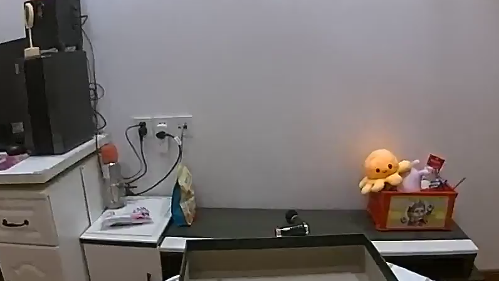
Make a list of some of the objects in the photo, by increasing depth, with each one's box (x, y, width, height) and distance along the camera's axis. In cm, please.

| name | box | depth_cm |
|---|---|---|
| pink plush toy | [399, 160, 35, 33] | 129.5 |
| orange octopus plush | [360, 149, 52, 45] | 131.5 |
| red storage box | [367, 188, 90, 43] | 131.7 |

